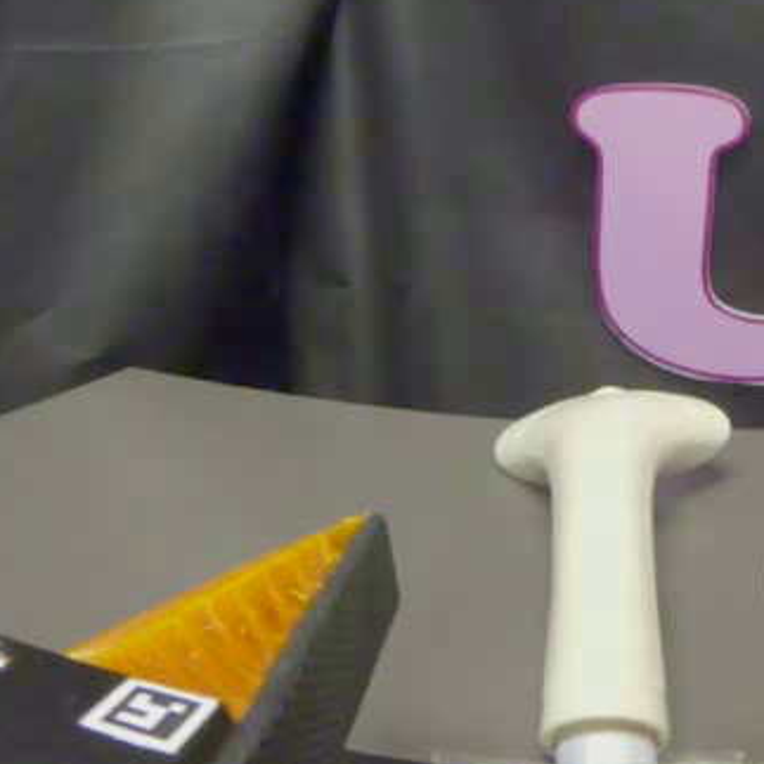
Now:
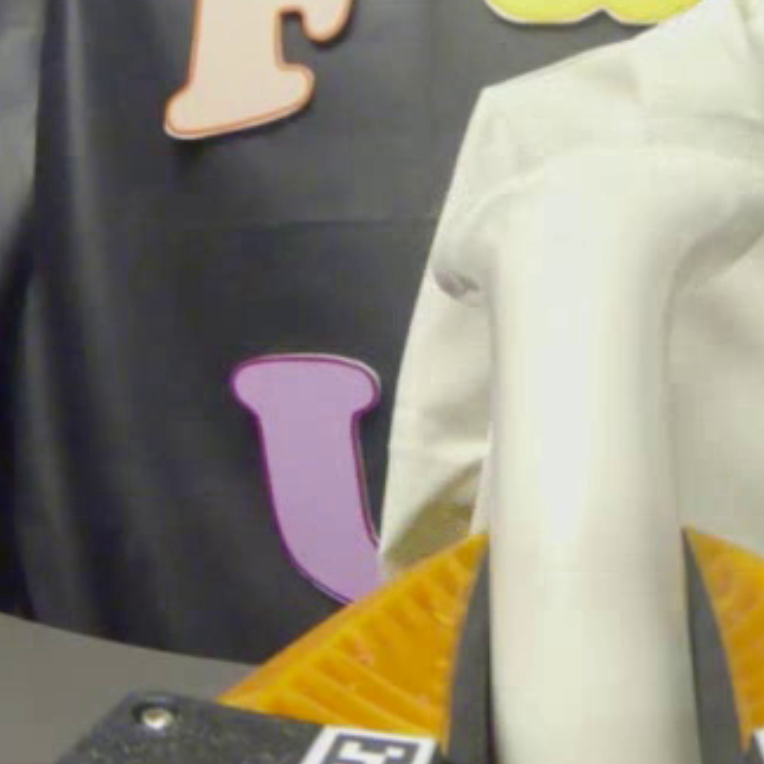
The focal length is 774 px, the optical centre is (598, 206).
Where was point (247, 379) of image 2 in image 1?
[592, 109]
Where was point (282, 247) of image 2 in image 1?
out of view
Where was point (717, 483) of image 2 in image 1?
out of view
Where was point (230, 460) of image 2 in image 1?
[562, 199]
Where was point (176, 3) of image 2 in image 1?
out of view
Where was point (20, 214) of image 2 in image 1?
out of view
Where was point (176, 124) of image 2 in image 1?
out of view
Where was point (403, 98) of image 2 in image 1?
out of view
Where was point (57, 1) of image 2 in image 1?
out of view
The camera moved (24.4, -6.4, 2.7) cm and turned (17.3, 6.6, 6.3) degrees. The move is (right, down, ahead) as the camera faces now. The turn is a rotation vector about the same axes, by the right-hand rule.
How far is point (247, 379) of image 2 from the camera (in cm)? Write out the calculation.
Match in image 1: (592, 109)
Lens distortion: too large to triangulate
Estimated depth ~ 64.6 cm
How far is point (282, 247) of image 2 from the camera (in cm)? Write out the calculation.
Match in image 1: out of view, so can't triangulate
Estimated depth ~ 66.5 cm
